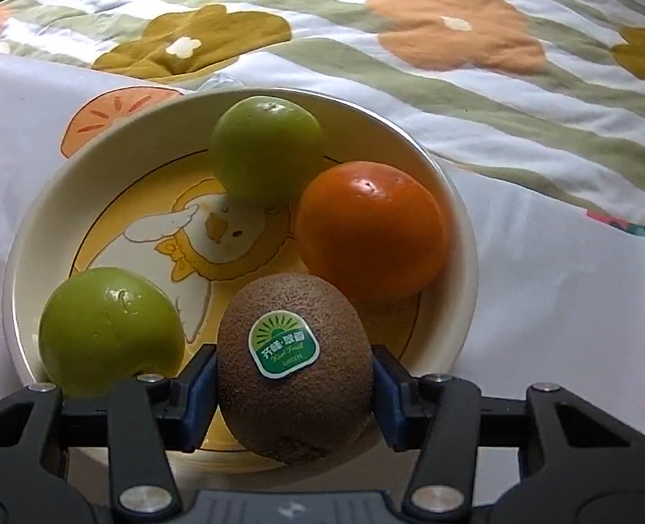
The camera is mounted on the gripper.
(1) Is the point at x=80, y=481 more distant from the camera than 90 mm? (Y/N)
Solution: Y
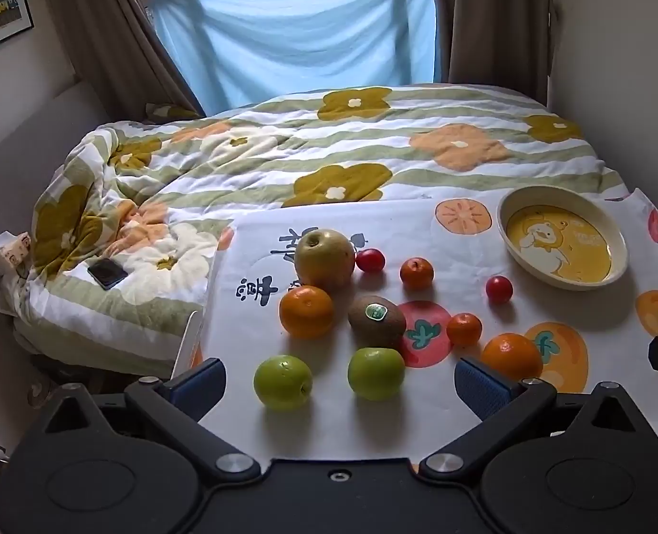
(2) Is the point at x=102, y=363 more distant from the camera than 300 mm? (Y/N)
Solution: Y
